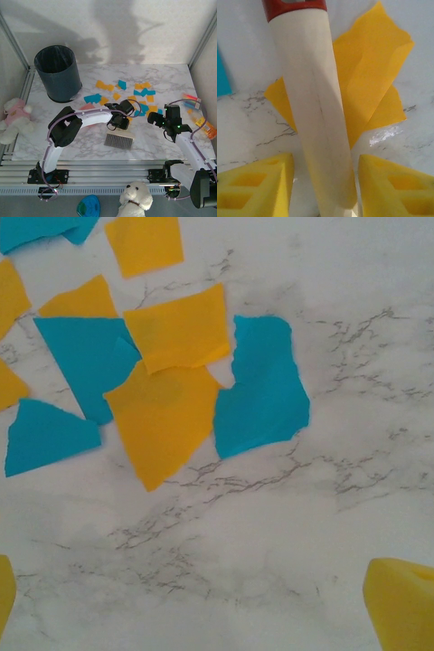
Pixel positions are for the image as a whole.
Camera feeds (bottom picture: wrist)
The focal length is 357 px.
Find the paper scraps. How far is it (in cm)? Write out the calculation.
Location: (165, 410)
Opposite edges: (125, 449), (205, 369)
Apparent size = √((205 - 125)² + (449 - 369)²) = 113 px
Physical size ≈ 6.2 cm
Distance = focal length × physical size / apparent size = 357 × 6.2 / 113 = 19.6 cm
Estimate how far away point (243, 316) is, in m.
0.195
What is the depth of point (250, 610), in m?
0.165
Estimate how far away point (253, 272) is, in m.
0.200
